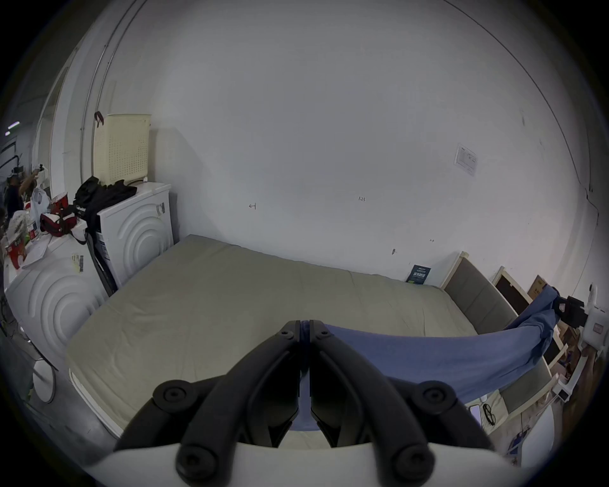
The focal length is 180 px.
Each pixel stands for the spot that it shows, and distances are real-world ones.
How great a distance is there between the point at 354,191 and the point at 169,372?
120.4 cm

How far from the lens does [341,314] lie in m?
0.804

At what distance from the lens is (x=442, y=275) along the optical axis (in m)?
1.203

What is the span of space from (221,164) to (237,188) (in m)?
0.189

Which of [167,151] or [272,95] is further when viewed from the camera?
[167,151]

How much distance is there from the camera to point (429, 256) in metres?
1.143

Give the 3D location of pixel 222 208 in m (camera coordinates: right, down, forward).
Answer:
(-0.551, -0.239, 1.120)

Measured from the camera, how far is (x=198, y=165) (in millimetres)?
997

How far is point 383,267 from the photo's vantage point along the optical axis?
1208mm

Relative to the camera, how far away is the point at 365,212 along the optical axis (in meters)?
1.055

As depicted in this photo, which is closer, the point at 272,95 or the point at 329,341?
the point at 329,341

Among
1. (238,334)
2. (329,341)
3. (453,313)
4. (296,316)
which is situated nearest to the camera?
(329,341)

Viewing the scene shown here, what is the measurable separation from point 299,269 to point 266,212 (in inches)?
16.27

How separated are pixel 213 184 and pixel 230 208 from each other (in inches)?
8.06

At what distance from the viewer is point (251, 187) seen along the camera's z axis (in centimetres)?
104.4

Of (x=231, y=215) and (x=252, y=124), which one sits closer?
(x=252, y=124)

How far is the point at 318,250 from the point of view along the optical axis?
1.190m

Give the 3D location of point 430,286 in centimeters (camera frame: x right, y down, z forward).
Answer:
(100.1, 33.8, 118.3)

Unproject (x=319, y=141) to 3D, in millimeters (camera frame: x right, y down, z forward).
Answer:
(84, -574, 899)

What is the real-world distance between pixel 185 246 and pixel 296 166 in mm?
840

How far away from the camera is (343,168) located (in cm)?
95.7

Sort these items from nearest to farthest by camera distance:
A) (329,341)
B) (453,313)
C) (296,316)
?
(329,341) < (296,316) < (453,313)

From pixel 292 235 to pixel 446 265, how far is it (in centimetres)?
124.6
